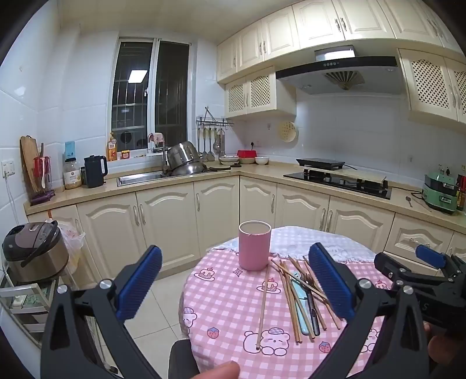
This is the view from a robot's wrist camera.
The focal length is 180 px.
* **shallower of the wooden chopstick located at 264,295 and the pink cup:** The wooden chopstick
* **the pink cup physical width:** 7.6 centimeters
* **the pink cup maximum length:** 13.2 centimeters
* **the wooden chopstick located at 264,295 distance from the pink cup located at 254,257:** 10.2 centimeters
